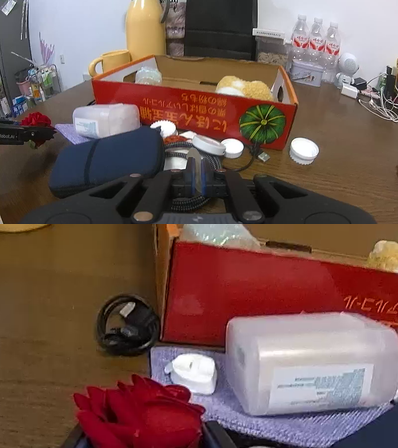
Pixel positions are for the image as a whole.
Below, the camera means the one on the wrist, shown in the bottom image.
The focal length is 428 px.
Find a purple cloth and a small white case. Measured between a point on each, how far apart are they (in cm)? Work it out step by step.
Purple cloth: pixel (291, 421), depth ≈ 20.7 cm
Small white case: pixel (193, 372), depth ≈ 23.8 cm
Offset in the image plane ≈ 5.3 cm
Depth offset = 23.8 − 20.7 = 3.1 cm
Total distance = √(offset in the image plane² + depth offset²) = √(5.3² + 3.1²) = 6.1 cm
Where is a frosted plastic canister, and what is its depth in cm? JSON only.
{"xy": [314, 360], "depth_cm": 19.3}
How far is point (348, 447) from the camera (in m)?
0.168
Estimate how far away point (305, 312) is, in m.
0.266
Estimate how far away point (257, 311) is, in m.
0.266
